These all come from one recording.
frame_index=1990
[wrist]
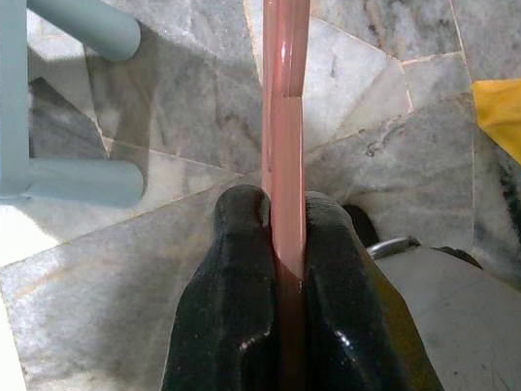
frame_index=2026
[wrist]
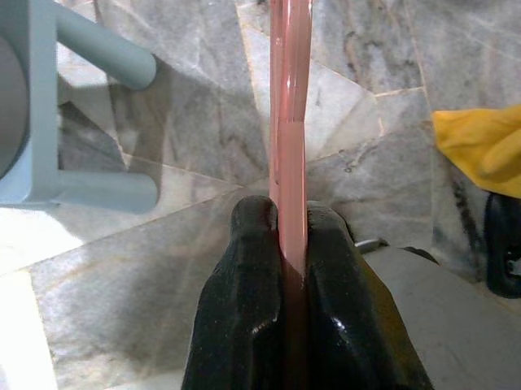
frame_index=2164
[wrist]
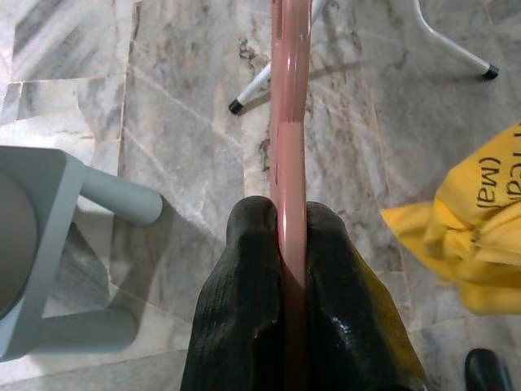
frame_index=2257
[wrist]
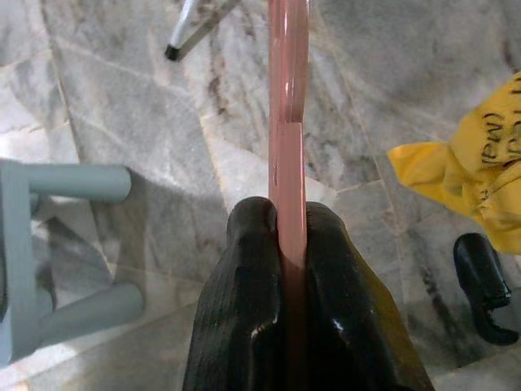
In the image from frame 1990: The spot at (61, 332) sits seven hundred seventy-three millimetres from the camera.
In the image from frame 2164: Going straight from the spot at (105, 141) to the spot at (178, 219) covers three hundred nine millimetres.
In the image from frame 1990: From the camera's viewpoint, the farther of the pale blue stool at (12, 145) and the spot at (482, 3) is the spot at (482, 3).
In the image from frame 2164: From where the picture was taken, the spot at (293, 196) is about seventy-five millimetres away.
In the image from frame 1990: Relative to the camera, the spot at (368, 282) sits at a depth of sixty-one millimetres.
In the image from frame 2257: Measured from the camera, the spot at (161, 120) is seven hundred sixty-six millimetres away.
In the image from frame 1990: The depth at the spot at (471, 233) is six hundred thirty-three millimetres.
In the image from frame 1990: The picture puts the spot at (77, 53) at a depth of seven hundred forty-two millimetres.
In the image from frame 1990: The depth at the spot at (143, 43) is seven hundred sixteen millimetres.
